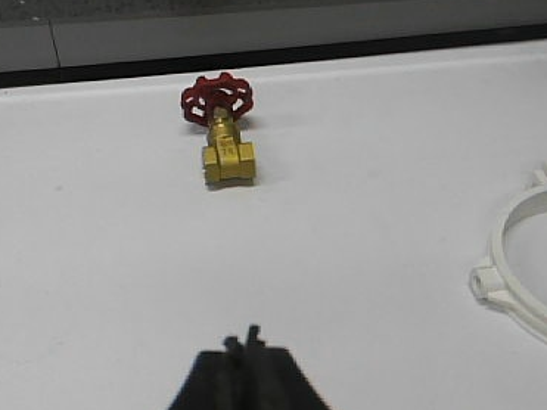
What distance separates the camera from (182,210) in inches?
18.53

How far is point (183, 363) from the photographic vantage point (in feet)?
1.280

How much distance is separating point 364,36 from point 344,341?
28.3 cm

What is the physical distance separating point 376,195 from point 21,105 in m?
0.273

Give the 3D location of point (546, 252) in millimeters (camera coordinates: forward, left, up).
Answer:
(453, -167, -30)

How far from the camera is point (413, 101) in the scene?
0.554m

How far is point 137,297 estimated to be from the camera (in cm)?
42.0

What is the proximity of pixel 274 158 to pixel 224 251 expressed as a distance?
9.2 cm

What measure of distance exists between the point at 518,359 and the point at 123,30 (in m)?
0.357

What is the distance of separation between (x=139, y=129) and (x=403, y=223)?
202 millimetres

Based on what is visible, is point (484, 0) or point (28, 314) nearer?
point (28, 314)

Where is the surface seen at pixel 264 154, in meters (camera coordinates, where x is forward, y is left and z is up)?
(0.511, 0.006, 0.036)

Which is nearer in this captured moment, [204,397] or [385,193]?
[204,397]

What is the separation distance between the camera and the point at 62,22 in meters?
0.526

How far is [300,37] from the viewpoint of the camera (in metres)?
0.580

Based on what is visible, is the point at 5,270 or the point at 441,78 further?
the point at 441,78

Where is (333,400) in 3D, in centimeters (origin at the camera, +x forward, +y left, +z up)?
(38.0, -3.2, -10.3)

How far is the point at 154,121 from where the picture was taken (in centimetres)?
53.1

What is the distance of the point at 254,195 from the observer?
482mm

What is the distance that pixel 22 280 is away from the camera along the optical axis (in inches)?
16.77

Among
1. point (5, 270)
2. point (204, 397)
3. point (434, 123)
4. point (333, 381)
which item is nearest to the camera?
point (204, 397)

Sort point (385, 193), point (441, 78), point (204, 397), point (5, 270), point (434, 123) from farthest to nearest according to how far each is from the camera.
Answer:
point (441, 78) > point (434, 123) > point (385, 193) > point (5, 270) > point (204, 397)

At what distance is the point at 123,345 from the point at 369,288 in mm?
147
